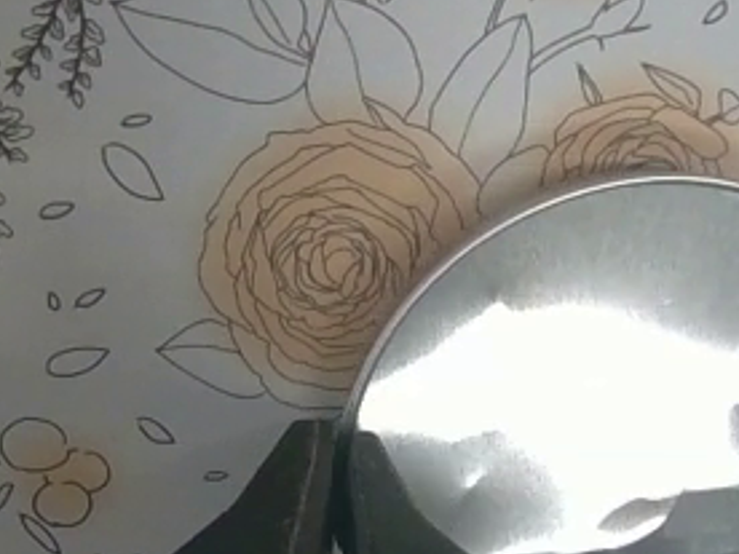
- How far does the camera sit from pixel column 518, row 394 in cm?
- Around 15.1 centimeters.
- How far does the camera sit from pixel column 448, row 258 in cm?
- Around 14.4 centimeters.
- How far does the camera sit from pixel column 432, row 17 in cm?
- Around 13.8 centimeters.
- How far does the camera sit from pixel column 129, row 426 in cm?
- Around 14.8 centimeters.
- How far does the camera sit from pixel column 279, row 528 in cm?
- Around 10.4 centimeters.
